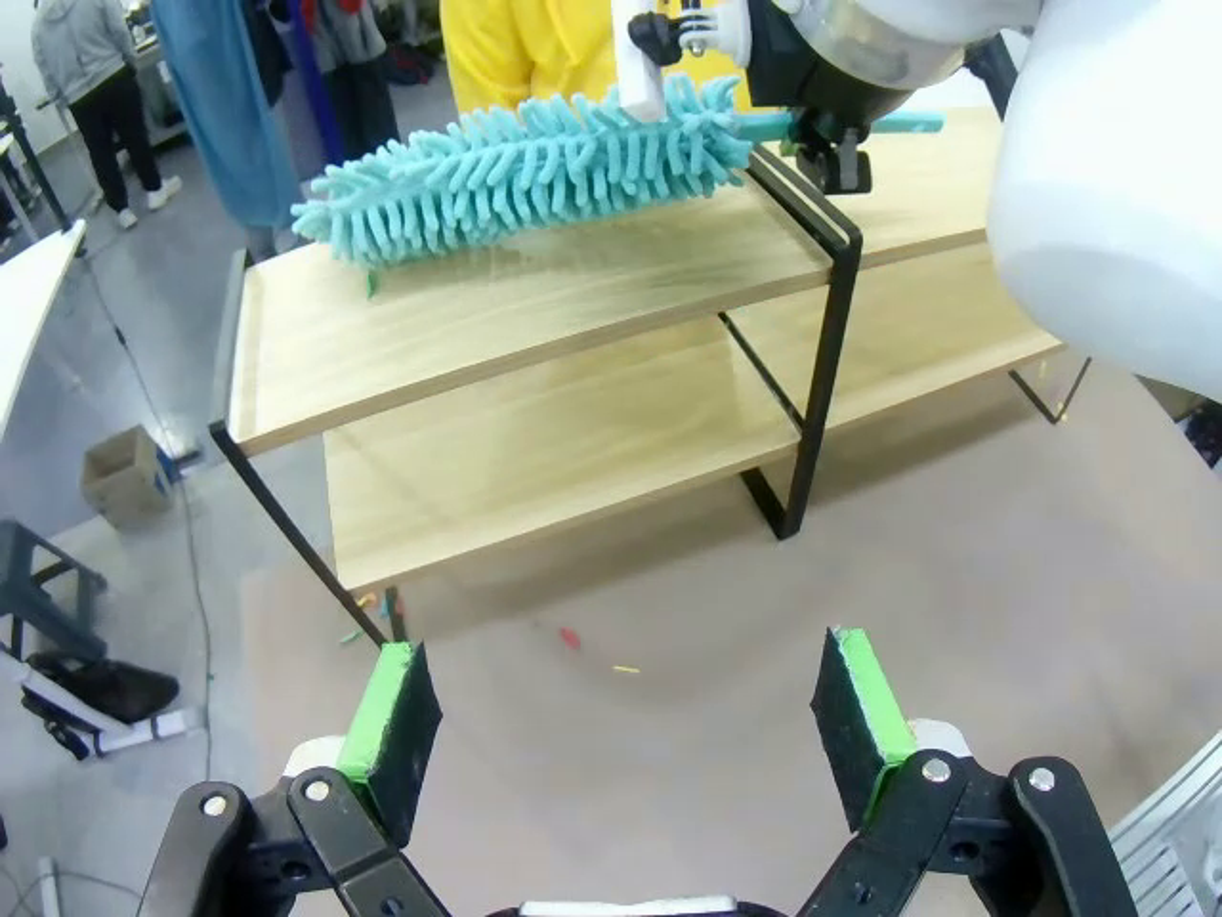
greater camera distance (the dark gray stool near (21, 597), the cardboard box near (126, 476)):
the cardboard box
